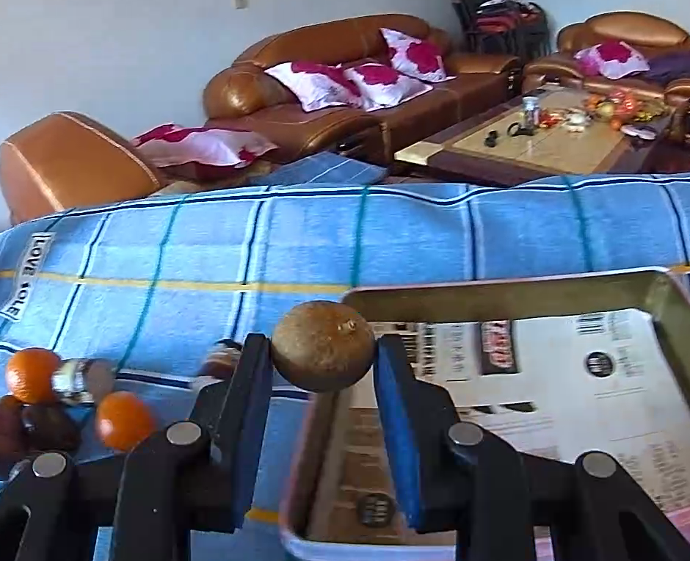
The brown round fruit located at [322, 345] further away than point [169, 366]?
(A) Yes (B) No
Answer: B
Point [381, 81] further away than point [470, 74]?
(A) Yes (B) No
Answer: B
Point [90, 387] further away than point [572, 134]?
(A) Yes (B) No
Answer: B
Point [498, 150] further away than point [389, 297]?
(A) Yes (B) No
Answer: A
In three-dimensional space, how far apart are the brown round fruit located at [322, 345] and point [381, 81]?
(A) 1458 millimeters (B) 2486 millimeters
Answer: B
